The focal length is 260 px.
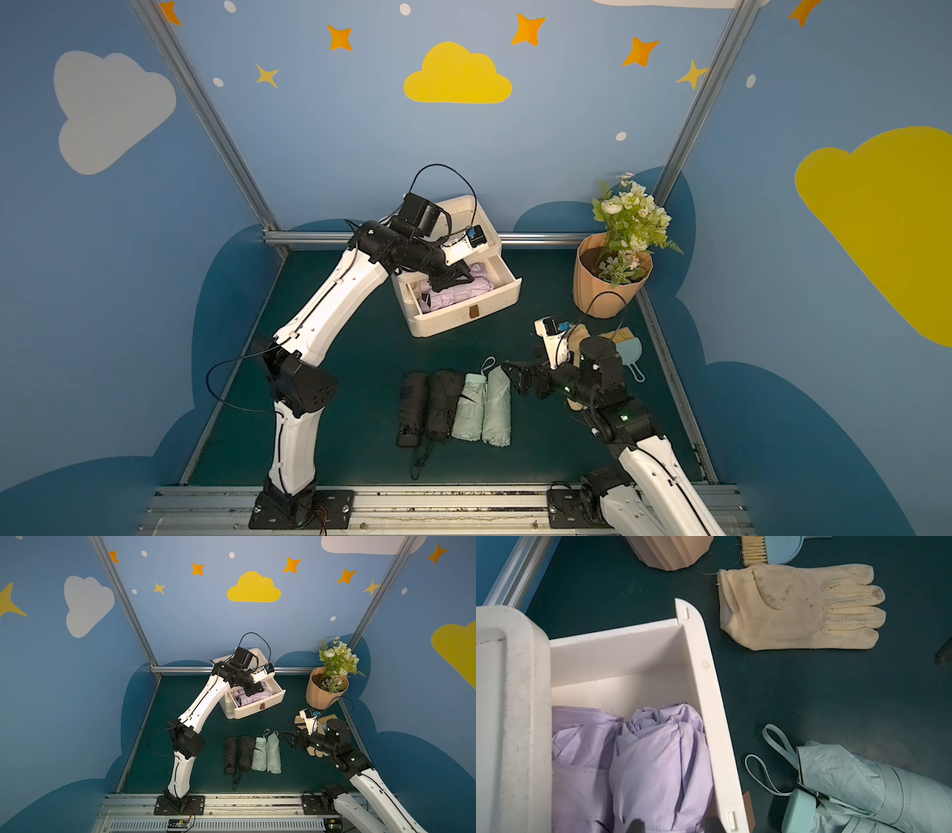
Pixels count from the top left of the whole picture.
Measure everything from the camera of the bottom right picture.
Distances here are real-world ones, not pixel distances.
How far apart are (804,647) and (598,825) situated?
14.09 inches

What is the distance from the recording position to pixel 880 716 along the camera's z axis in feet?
1.308

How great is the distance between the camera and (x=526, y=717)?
13.3cm

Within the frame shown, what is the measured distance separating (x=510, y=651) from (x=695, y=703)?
0.394 feet

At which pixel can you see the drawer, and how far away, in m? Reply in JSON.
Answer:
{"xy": [704, 678], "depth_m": 0.169}

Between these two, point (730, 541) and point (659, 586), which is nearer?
point (659, 586)

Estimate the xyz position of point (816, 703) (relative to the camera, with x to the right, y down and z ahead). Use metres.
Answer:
(0.140, 0.024, 0.398)

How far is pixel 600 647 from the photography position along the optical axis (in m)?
0.181

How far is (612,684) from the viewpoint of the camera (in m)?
0.215

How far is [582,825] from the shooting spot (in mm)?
159

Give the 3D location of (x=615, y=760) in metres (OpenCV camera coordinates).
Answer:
(-0.065, 0.046, 0.165)

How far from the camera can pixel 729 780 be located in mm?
155

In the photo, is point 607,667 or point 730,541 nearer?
point 607,667

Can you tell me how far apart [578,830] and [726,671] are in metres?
0.285

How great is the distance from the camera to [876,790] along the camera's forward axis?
318 mm

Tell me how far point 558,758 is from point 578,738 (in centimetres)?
1.7

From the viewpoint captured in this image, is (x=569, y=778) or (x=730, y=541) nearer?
(x=569, y=778)

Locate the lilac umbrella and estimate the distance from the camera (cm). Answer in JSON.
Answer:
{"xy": [660, 763], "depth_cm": 15.3}

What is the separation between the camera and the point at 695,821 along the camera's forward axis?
15.1cm
